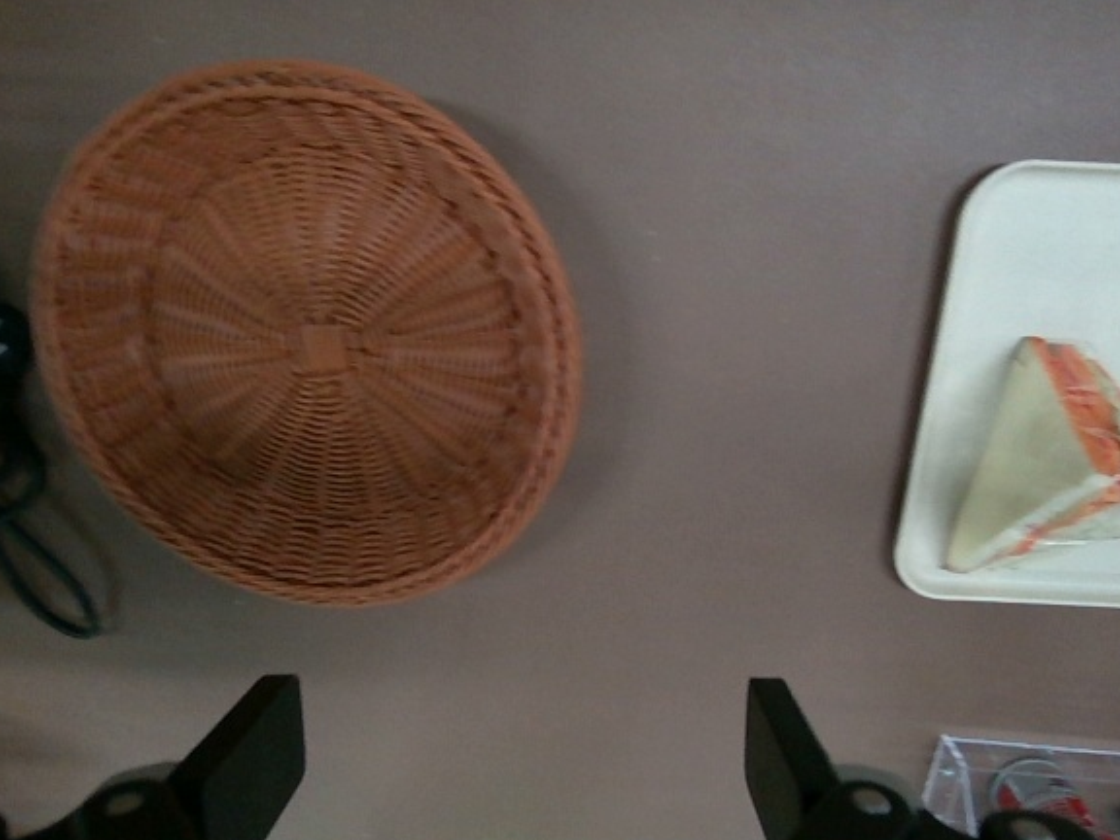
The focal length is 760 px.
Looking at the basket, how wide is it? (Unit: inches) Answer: 11.4
